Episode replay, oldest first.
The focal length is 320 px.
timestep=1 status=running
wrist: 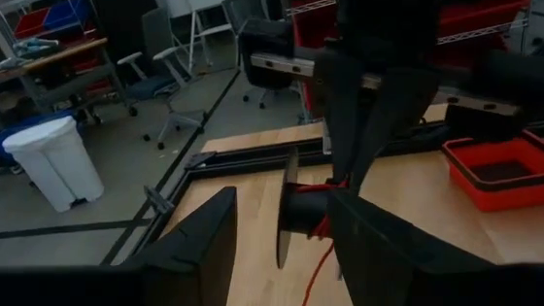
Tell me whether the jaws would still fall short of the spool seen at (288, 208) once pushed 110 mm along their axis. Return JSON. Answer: {"estimate": false}
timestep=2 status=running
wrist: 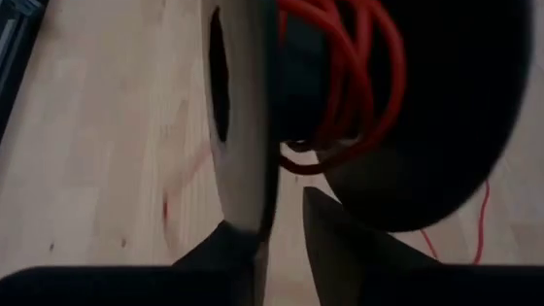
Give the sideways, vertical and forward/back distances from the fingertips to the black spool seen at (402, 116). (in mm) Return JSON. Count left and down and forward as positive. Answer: {"left_mm": -19, "down_mm": -40, "forward_mm": -36}
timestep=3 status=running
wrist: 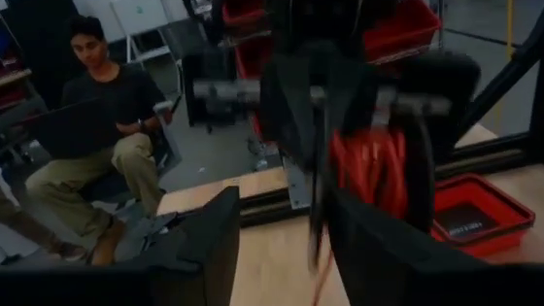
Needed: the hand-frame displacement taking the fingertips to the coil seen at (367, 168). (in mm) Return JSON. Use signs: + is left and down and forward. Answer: {"left_mm": -34, "down_mm": -4, "forward_mm": 19}
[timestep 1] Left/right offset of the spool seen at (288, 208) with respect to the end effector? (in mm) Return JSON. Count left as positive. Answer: {"left_mm": -6}
